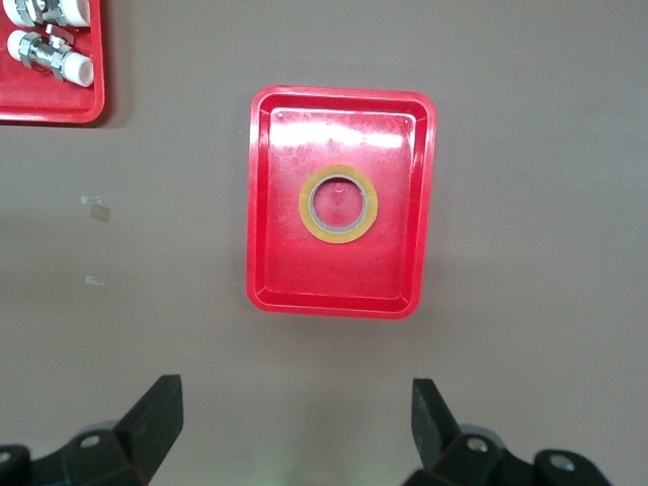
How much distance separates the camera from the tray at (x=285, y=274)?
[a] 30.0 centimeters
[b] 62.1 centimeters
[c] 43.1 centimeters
[b] 62.1 centimeters
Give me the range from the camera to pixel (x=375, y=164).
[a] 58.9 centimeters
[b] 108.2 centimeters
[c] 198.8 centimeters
[a] 58.9 centimeters
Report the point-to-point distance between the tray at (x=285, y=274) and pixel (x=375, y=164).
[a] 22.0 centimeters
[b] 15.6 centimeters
[a] 22.0 centimeters
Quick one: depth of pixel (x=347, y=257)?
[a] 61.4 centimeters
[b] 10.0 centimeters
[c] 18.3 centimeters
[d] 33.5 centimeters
[a] 61.4 centimeters
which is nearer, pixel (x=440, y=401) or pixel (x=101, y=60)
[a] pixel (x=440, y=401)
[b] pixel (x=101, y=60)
[a] pixel (x=440, y=401)
